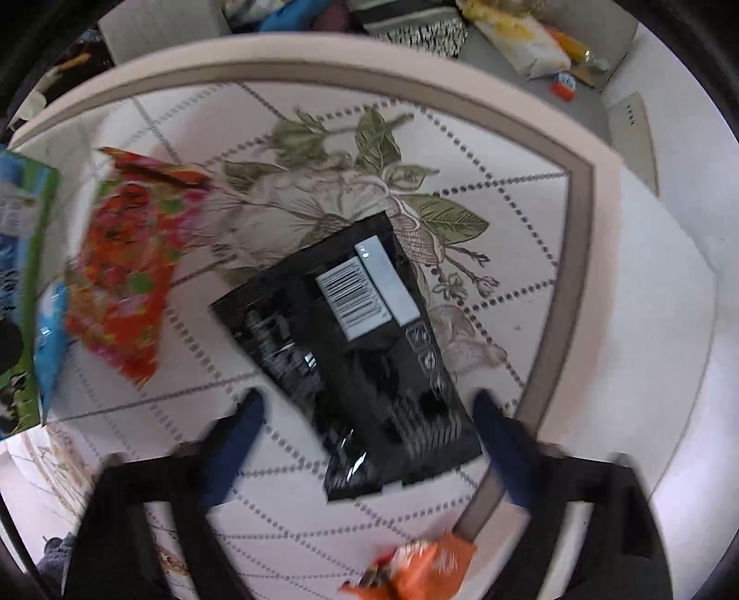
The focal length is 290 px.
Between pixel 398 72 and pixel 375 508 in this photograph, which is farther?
pixel 375 508

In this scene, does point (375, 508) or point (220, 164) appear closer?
point (220, 164)

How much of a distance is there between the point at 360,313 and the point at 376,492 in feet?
0.340

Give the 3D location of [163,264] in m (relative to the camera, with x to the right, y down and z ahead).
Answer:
(-0.108, -0.026, 0.121)

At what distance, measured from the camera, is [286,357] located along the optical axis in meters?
0.126

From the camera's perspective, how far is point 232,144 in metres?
0.120

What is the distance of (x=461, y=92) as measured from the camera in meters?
0.118

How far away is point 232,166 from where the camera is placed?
0.121 meters

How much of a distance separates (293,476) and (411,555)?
0.338 ft

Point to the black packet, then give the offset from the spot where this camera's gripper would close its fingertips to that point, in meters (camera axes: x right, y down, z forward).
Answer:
(356, 351), offset (-0.006, -0.020, -0.003)

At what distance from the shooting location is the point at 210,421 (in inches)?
5.30

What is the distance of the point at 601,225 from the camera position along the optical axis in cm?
12.7

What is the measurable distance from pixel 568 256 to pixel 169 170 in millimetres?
224

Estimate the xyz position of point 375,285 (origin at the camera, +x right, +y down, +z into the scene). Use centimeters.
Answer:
(0.4, -1.2, 12.4)

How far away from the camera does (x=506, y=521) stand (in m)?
0.147

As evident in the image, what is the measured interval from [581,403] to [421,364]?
119 millimetres

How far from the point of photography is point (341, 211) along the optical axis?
12.5cm
